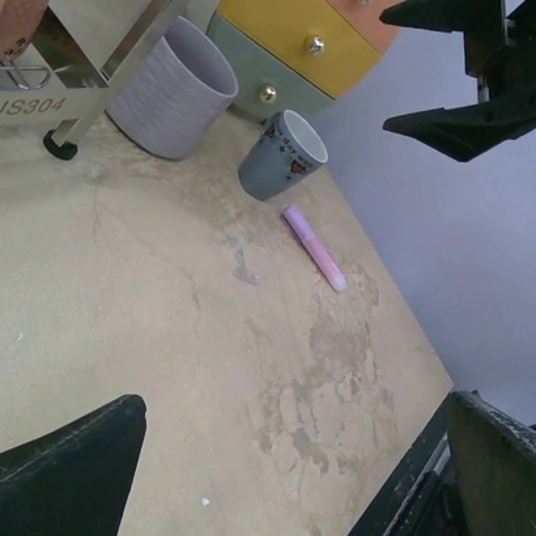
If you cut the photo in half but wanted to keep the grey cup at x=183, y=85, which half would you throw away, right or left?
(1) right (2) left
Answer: 1
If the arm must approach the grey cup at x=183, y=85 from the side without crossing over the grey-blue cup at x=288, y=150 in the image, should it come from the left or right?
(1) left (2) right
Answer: 1
